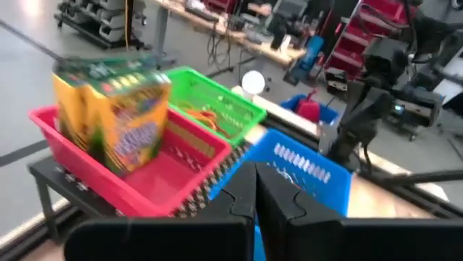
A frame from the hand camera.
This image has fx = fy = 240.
where's the yellow-and-green crayon box located at (126, 98) from the tool tip, lateral vertical and depth
Report lengths in centimeters.
=> 9.9 cm to the left, then 1.6 cm up, then 9.4 cm forward
Sideways distance, fingertips to the green basket located at (197, 91), in centimeters?
=> 7.0 cm to the left
Should you shift left or right to be lined up with the red basket located at (179, 159)?
=> left
What's the along-axis gap between the gripper tips and the red basket located at (179, 159), in centimeters?
=> 15.8 cm
Quick check: fingertips to the green basket located at (197, 91), along the approach axis, how far, in centimeters?
=> 28.3 cm
